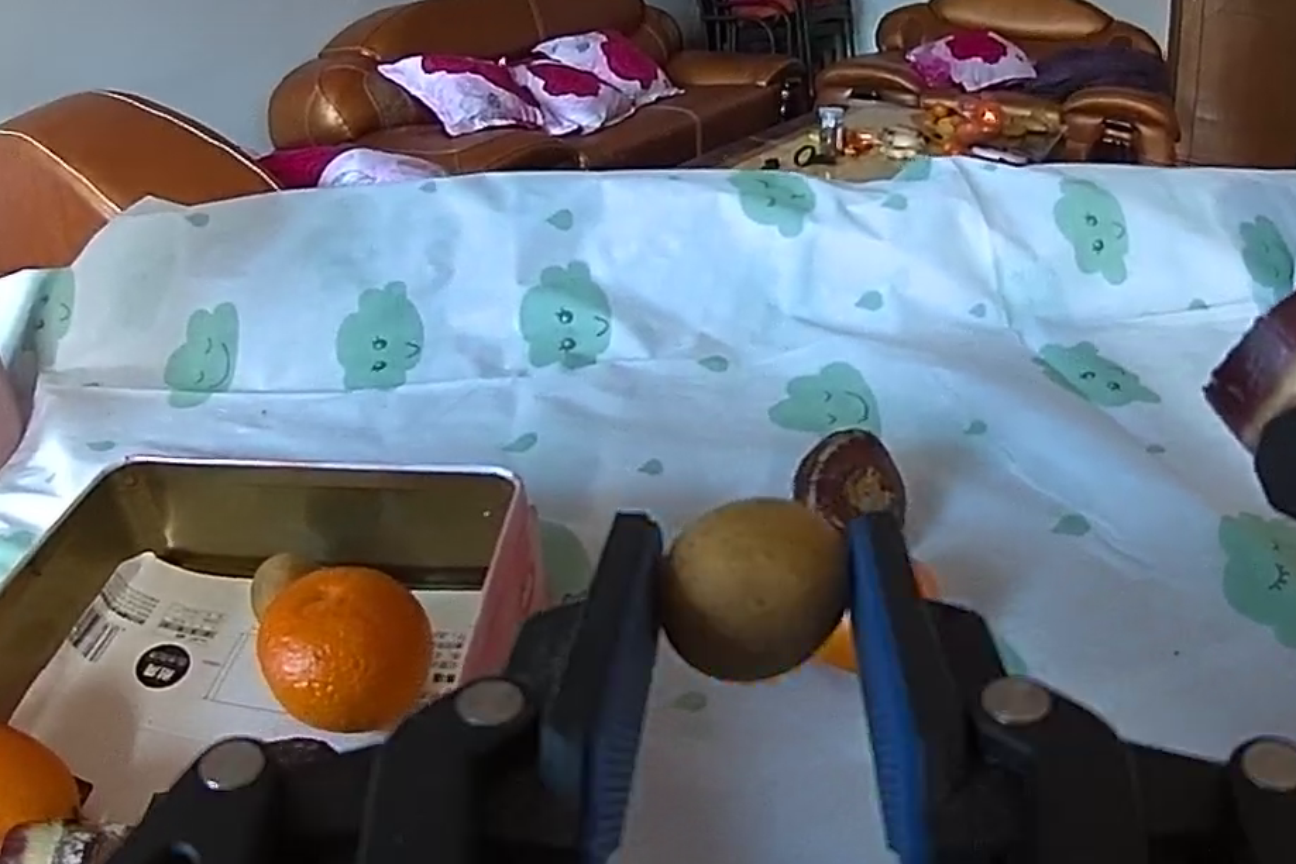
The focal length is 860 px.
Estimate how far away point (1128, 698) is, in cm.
20.0
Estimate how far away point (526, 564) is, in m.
0.208
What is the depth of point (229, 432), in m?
0.321
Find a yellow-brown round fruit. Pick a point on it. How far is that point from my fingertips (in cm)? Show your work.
Where the fingertips would meet: pixel (754, 546), depth ≈ 13.1 cm
Yellow-brown round fruit: pixel (759, 575), depth ≈ 10.5 cm
Forward = object depth - fingertip depth = 10.5 - 13.1 = -2.6 cm
Right of the fingertips ≈ 0.1 cm
Down from the fingertips ≈ -0.3 cm
Total distance = √(forward² + right² + down²) = √((-2.6)² + 0.1² + (-0.3)²) = 2.6 cm
